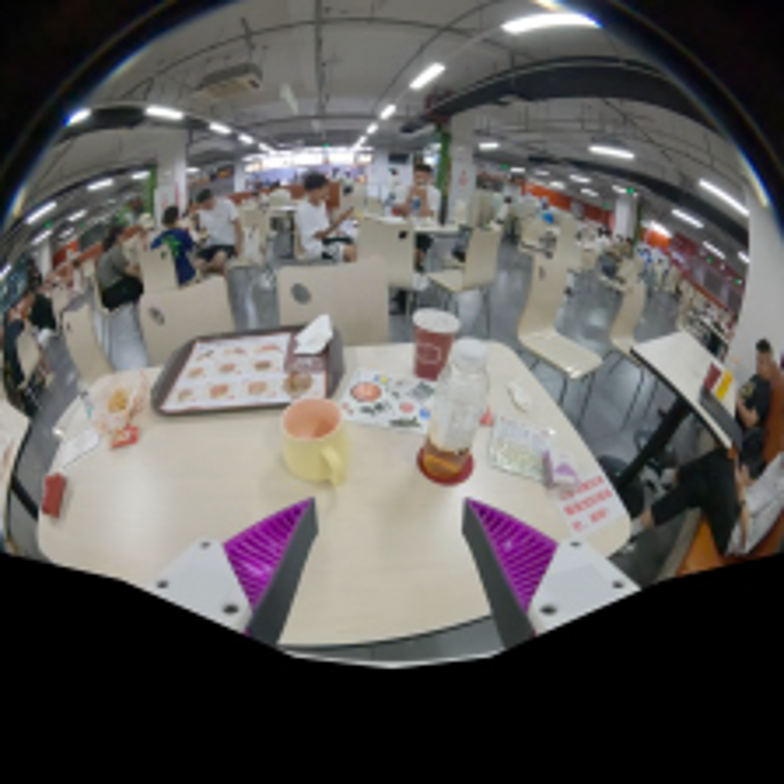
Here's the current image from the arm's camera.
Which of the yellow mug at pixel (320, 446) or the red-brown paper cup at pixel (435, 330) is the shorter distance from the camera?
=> The yellow mug is closer.
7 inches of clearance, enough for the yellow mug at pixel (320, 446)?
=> yep
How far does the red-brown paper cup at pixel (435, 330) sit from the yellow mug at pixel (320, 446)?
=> My estimate is 300 millimetres.
